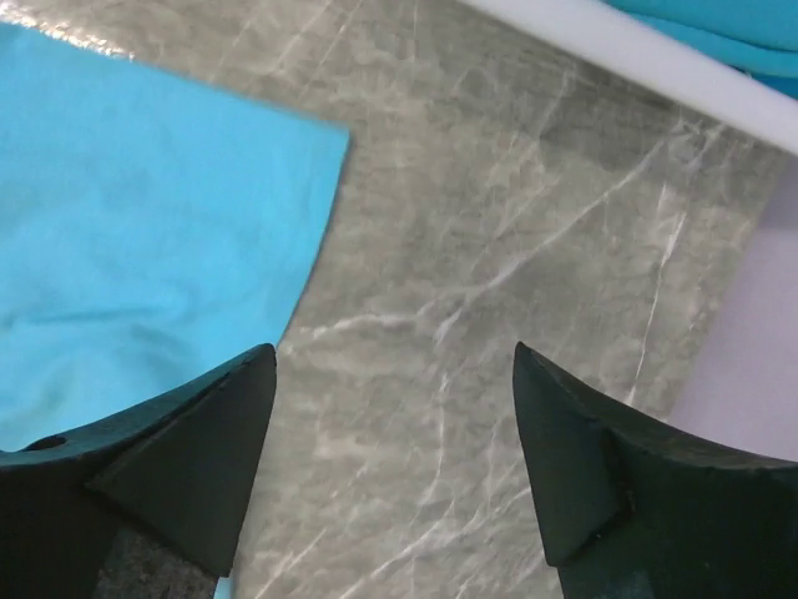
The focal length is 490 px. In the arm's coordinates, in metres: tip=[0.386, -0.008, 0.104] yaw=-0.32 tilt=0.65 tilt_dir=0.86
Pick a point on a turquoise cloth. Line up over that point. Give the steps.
Turquoise cloth: pixel (167, 200)
Spot straight below the gripper: (346, 285)
Offset right in the picture ~ -0.073 m
Offset up in the picture ~ 0.042 m
Picture right, in the arm's axes = (cos(yaw), sin(yaw)) = (cos(-0.32), sin(-0.32)) = (0.949, -0.315)
Picture up, in the arm's axes = (-sin(yaw), cos(yaw)) = (0.315, 0.949)
Move = offset right * picture right + offset up * picture up = -0.073 * (0.949, -0.315) + 0.042 * (0.315, 0.949) = (-0.056, 0.063) m
Target = tip + move = (0.386, -0.008) + (-0.056, 0.063) = (0.330, 0.055) m
Length of the move = sqrt((-0.056)**2 + 0.063**2) = 0.084 m
Already lined up (within 0.02 m)? 0.084 >= 0.02, so no
